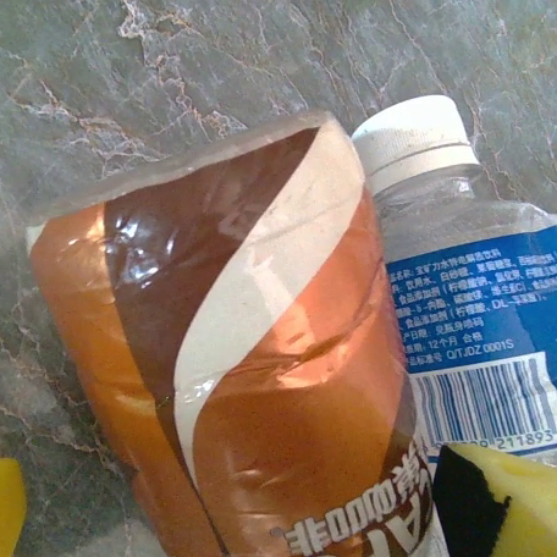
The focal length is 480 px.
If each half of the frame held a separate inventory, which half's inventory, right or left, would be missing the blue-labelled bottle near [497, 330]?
Left
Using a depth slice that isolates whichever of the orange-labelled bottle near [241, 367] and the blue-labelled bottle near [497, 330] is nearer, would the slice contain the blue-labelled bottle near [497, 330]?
No
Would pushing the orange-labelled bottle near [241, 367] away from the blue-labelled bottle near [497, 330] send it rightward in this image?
No
